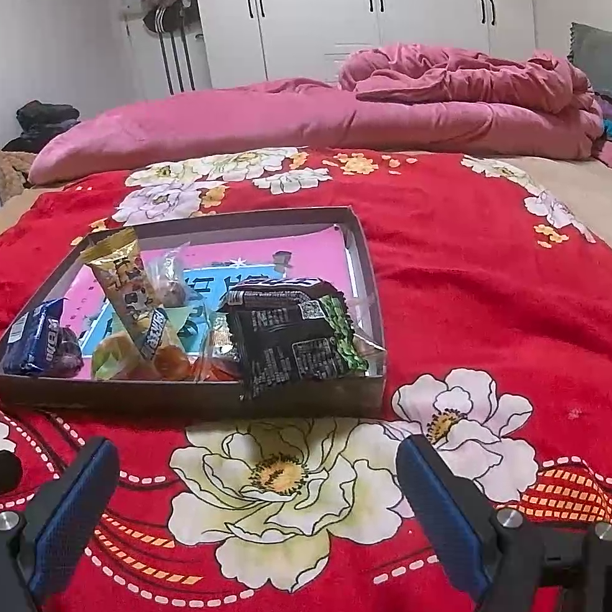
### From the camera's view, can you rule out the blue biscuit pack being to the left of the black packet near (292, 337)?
no

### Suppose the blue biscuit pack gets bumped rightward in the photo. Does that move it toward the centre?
yes

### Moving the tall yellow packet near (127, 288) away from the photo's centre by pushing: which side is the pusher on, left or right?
right

